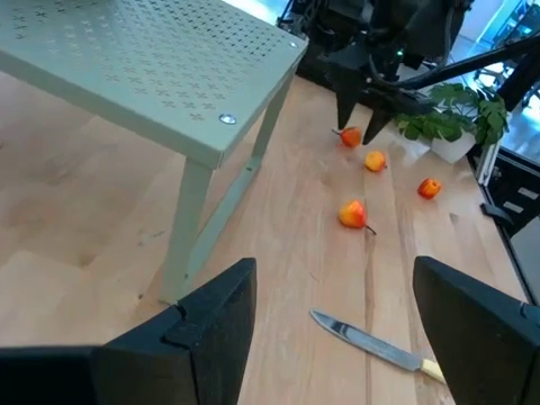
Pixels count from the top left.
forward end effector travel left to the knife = 0.159 meters
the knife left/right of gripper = Right
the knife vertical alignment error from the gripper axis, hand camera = 0.157 meters down
